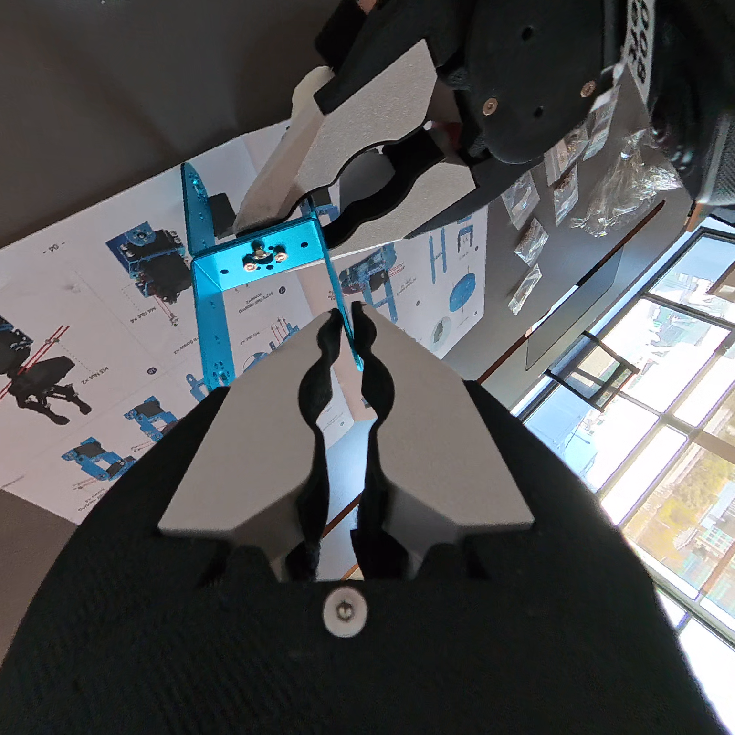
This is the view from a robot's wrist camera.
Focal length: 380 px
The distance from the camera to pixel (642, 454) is 3376 mm.
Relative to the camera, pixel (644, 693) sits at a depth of 48 mm.
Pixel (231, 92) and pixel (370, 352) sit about 167 mm from each other.
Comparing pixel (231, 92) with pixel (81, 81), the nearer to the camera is pixel (81, 81).
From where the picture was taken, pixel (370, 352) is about 107 mm away.
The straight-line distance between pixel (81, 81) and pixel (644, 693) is 236 mm.
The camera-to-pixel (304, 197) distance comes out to 155 mm.
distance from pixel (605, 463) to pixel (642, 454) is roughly 302 mm
